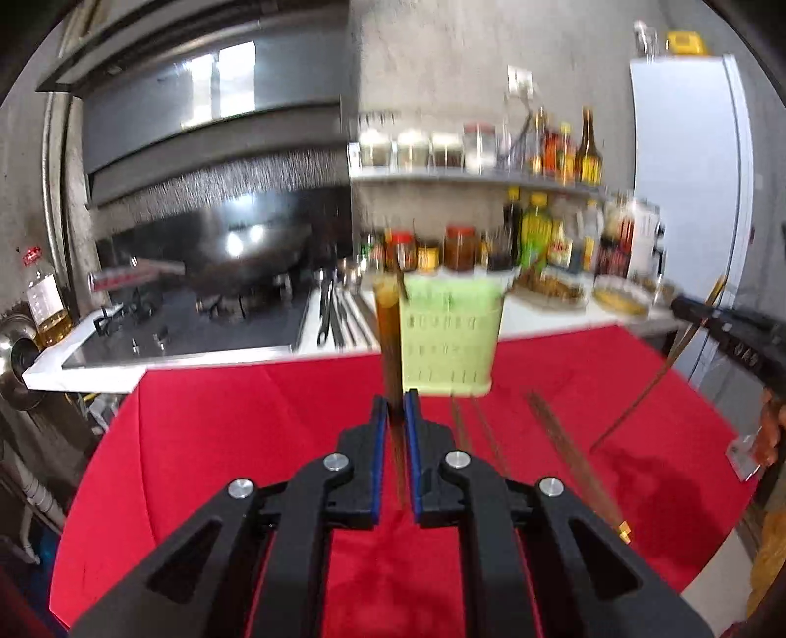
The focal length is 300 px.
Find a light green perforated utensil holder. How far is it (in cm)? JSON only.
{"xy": [448, 317], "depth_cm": 34.9}
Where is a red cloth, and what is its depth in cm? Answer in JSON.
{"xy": [189, 430], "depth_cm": 32.6}
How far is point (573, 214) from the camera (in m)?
0.780
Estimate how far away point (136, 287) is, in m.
0.693
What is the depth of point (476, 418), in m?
0.358
